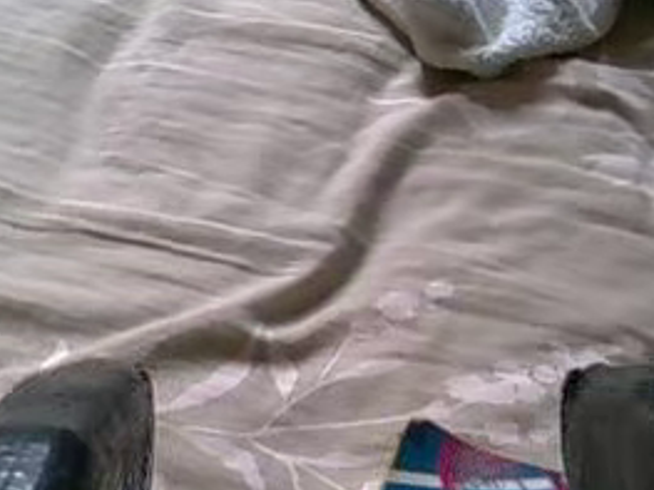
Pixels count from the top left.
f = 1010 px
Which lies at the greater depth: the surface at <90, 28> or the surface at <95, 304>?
Looks like the surface at <90, 28>.
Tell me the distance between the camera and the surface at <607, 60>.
Approximately 0.529m.
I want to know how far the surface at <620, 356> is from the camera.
It's roughly 0.407m from the lens.
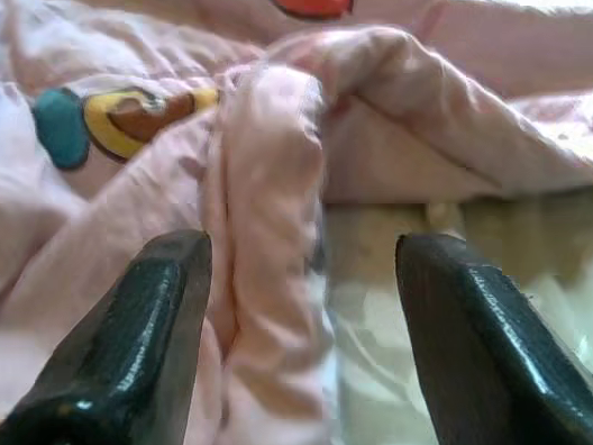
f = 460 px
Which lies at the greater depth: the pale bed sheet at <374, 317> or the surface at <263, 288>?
Looks like the pale bed sheet at <374, 317>.
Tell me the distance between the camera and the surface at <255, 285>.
Approximately 0.188m.
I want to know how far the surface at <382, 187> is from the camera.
It's roughly 0.257m from the lens.
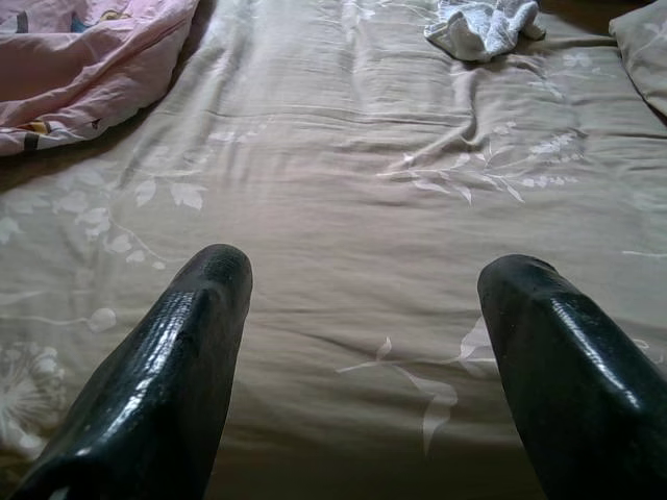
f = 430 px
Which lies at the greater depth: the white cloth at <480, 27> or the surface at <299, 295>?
Looks like the white cloth at <480, 27>.
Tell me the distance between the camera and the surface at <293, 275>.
Approximately 0.380m.
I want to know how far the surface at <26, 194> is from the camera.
It's roughly 0.412m from the lens.
